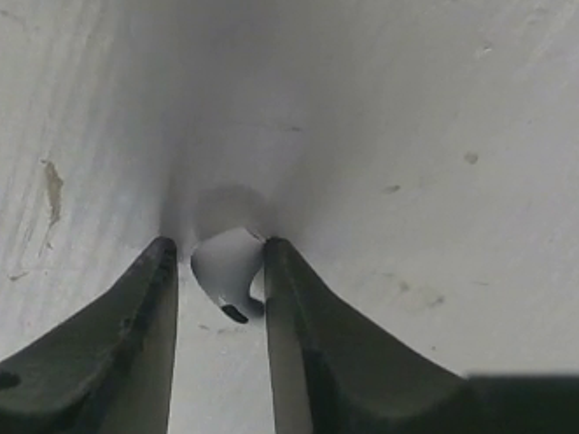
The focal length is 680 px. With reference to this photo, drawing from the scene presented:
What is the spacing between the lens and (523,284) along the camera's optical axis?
6.48 inches

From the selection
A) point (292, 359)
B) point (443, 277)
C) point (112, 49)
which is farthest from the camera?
point (443, 277)

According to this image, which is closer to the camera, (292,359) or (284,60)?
(292,359)

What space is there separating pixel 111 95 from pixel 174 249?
0.111 feet

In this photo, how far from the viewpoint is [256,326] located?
0.168 meters

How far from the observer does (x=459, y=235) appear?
154mm

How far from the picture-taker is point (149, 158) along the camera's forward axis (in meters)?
0.136

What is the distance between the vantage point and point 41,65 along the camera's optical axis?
0.122m

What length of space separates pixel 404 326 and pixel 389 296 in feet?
0.037

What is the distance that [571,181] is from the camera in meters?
0.147

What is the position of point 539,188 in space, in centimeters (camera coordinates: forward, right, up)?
(14.8, 5.2, 0.6)

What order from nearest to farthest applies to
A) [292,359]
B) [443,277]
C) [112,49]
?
[292,359]
[112,49]
[443,277]

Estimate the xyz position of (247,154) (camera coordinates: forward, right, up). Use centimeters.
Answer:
(13.7, -0.9, 1.3)

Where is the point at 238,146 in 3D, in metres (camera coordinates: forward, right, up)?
(0.136, -0.010, 0.014)

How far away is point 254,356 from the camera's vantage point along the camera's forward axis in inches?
6.89

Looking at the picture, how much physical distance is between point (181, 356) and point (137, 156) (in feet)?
0.199

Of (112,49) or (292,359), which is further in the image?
(112,49)

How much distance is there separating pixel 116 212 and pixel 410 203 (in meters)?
0.063

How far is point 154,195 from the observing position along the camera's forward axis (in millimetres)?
142

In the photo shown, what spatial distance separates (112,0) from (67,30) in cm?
1.0

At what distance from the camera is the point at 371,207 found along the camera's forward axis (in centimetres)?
14.8

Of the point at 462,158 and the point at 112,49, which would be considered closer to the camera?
the point at 112,49

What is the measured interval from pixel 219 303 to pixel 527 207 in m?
0.070
